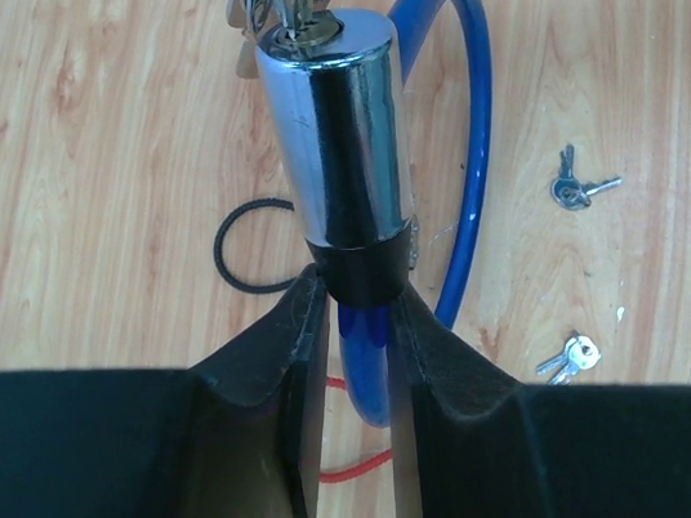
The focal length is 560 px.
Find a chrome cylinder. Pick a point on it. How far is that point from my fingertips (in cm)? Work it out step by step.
Where the fingertips would meet: pixel (360, 283), depth ≈ 14.9 cm
Chrome cylinder: pixel (331, 80), depth ≈ 8.6 cm
Forward = object depth - fingertip depth = 8.6 - 14.9 = -6.3 cm
Right of the fingertips ≈ -0.4 cm
Down from the fingertips ≈ -3.9 cm
Straight-line distance = √(forward² + right² + down²) = √((-6.3)² + (-0.4)² + (-3.9)²) = 7.4 cm
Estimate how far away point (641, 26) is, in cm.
30.8
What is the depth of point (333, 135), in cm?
9.3
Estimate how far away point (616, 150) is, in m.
0.305
